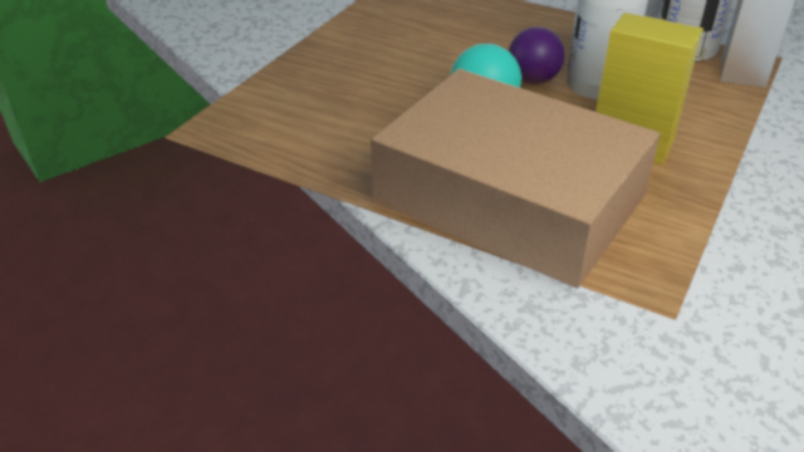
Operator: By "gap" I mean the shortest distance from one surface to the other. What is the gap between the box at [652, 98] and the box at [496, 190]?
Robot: about 43 mm
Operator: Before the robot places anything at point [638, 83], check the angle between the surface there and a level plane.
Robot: about 90 deg
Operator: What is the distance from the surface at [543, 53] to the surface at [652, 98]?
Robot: about 137 mm
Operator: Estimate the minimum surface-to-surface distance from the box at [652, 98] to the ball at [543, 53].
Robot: about 71 mm
